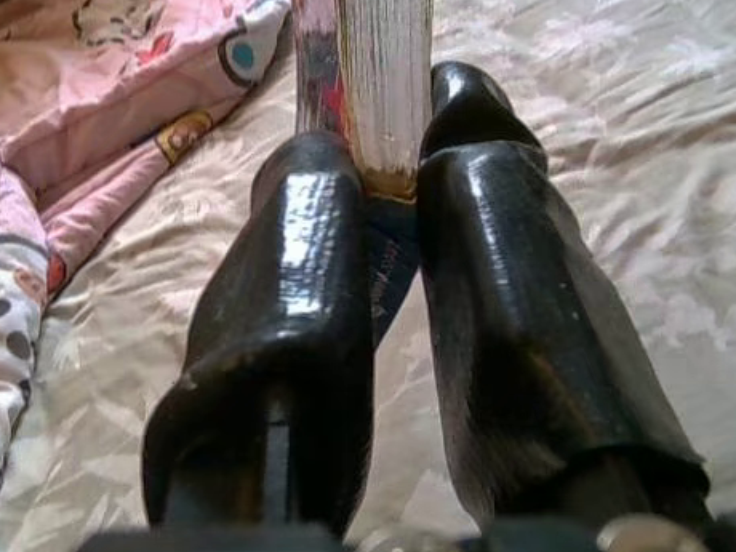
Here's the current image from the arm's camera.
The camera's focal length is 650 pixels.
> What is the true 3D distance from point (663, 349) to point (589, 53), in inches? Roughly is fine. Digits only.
12
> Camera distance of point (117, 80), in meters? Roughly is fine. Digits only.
0.63
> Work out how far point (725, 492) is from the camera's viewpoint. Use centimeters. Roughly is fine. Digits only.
28
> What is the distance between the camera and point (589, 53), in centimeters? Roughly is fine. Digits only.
54
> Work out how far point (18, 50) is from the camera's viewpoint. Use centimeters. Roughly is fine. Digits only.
92
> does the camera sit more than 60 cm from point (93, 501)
no
